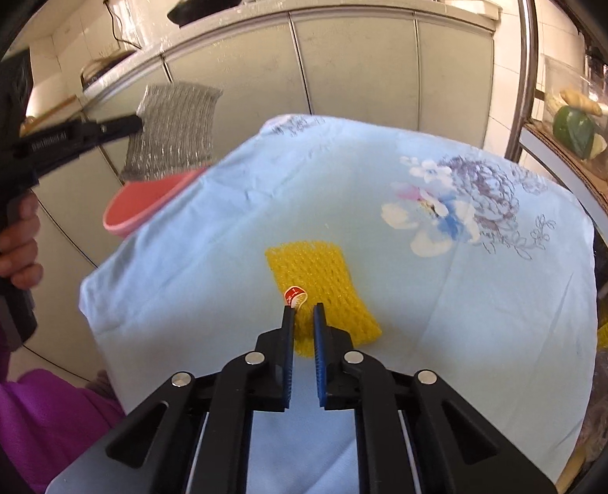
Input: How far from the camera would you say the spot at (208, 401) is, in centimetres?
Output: 6.1
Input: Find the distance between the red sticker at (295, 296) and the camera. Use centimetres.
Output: 13.9
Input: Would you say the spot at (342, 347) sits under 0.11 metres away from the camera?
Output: yes
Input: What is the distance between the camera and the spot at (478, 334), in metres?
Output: 0.128
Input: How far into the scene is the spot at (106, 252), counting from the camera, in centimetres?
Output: 62.8
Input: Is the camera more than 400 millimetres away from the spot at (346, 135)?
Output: no
